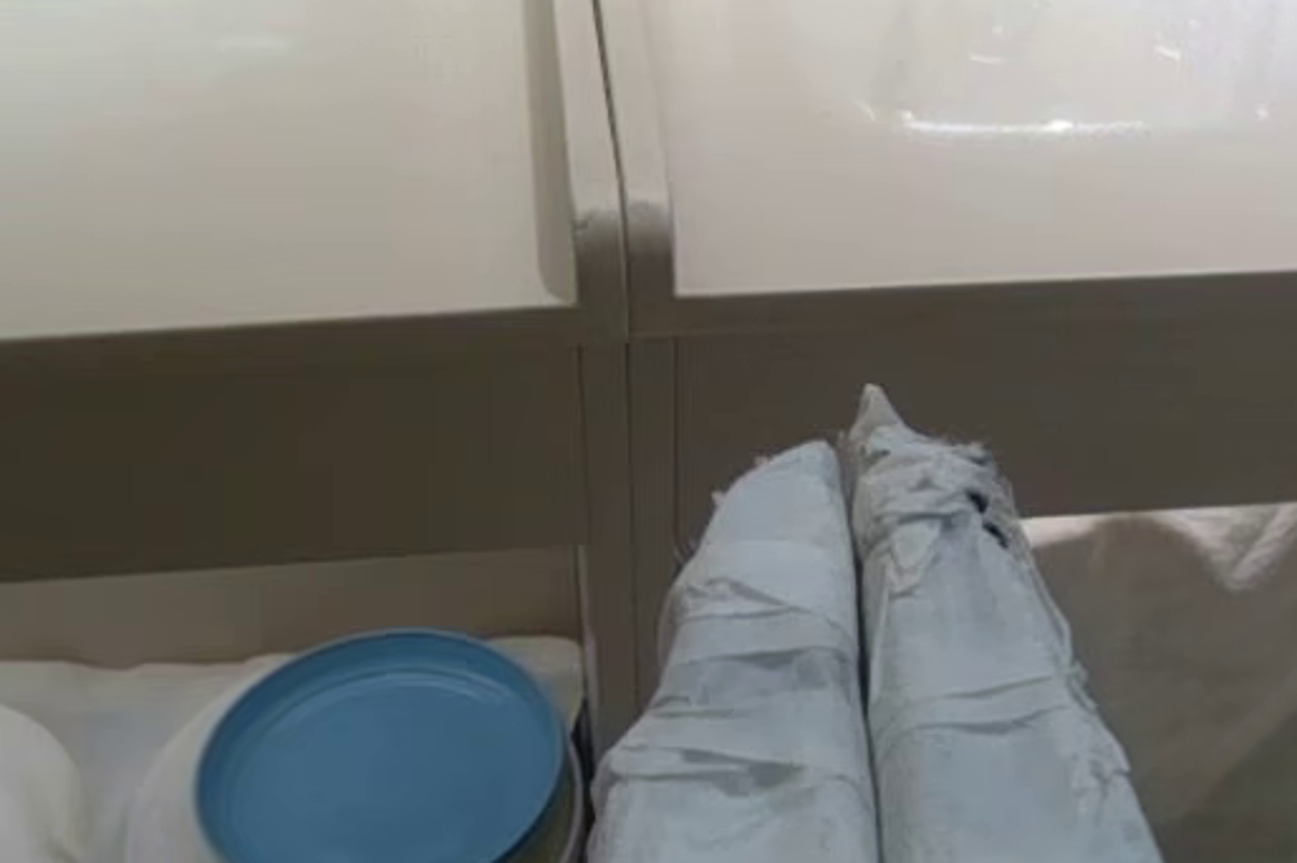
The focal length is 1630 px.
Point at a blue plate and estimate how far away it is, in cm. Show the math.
Location: (377, 775)
Endpoints: (220, 857), (547, 693)
Size in pixels = sqrt((547 - 220)**2 + (857 - 693)**2) = 366 px
Real size ~ 18.8 cm
Distance from the camera = focal length * real size / size in pixels = 1630 * 18.8 / 366 = 83.7 cm
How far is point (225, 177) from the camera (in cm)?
54.0
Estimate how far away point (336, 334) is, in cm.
48.1
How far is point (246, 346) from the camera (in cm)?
48.0
